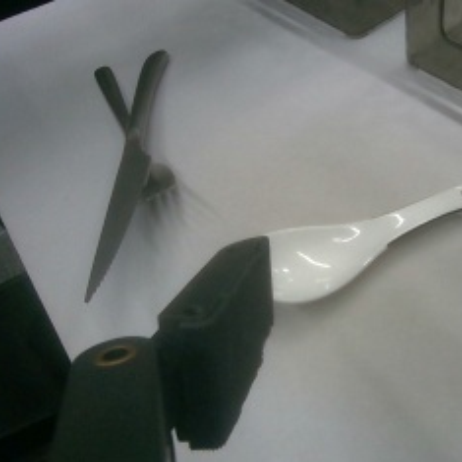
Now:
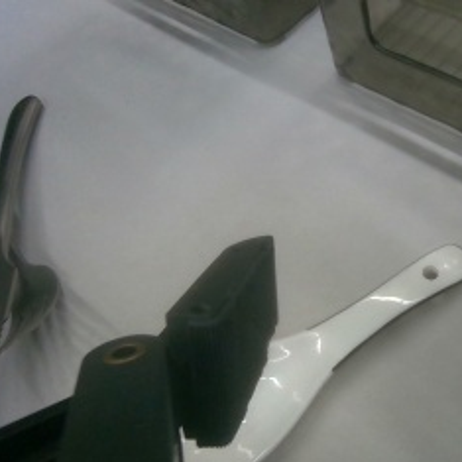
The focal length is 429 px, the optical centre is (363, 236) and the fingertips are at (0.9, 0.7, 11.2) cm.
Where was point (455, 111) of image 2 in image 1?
out of view
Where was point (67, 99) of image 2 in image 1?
[190, 56]
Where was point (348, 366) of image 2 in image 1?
[400, 245]
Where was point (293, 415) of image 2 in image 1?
[350, 275]
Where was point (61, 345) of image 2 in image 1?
[175, 219]
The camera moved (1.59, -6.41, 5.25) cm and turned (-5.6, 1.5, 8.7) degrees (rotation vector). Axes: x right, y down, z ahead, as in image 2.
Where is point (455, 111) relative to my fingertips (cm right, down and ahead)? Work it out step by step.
In image 1: out of view, so can't triangulate
Depth ≈ 19.3 cm
Right of the camera = (x - centre x) · depth / focal length = (455 - 363) · 19.3 / 429 = 4.1 cm
Down from the camera = (y - centre y) · depth / focal length = (111 - 236) · 19.3 / 429 = -5.6 cm
From the fingertips = (right, down, depth) - fingertips = (4.1, -5.6, 19.3) - (0.9, 0.7, 11.2) = (3.2, -6.3, 8.1) cm
Between the fingers? no
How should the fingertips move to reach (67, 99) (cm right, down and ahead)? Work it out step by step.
In image 1: (190, 56)
Lens distortion: small
Corrected for the turn = (190, 56) rotated by (5.6, -1.5, -8.7) degrees = (139, 33)
Disparity in x = 139 - 67 = 72 px
Pixels from centre = 139 - 363 = -224 px
Depth = (focal length · move right - pixels from centre · move ahead) / disparity = (429 · 1.59 - (-224) · 5.25) / 72 = (682.11 - (-1176)) / 72 = 1858.11 / 72 = 25.8 cm
Right of the camera ≈ -18.0 cm
Down from the camera ≈ -8.3 cm
From the fingertips = (right, down, depth) - fingertips = (-18.0, -8.3, 25.8) - (0.9, 0.7, 11.2) = (-18.9, -9.0, 14.6) cm
Between the fingers? no
